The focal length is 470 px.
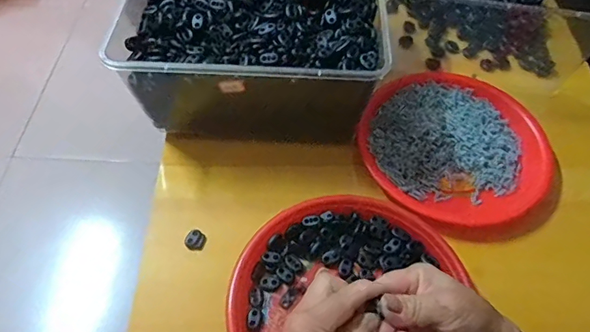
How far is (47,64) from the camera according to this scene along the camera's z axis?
5.938 ft

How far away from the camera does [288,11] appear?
1.794 ft

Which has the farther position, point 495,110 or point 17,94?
point 17,94

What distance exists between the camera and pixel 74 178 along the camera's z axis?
1269mm

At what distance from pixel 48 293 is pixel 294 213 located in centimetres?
86.0

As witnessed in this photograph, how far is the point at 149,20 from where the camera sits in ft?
1.849

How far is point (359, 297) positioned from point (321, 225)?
0.156 meters

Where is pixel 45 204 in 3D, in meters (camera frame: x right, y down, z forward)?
(-0.644, 0.099, 1.214)

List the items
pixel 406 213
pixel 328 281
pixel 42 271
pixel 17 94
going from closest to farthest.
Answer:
pixel 328 281 < pixel 406 213 < pixel 42 271 < pixel 17 94

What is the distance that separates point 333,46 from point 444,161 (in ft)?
0.645

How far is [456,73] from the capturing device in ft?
2.194

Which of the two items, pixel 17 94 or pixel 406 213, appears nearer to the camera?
pixel 406 213

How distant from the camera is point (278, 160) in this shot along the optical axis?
0.579 meters

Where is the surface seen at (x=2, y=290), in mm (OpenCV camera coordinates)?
(-672, 285, 1076)

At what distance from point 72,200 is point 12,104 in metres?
0.832

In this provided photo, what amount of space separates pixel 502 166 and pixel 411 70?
187 mm

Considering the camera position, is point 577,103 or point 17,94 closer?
point 577,103

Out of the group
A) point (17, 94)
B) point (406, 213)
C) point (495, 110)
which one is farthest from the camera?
point (17, 94)

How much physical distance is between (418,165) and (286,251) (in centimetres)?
19.5

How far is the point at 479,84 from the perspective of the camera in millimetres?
644

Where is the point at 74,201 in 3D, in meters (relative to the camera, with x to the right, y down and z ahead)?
(-0.587, 0.095, 1.250)

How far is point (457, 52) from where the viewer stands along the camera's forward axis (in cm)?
70.8

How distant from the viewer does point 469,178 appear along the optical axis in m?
0.567
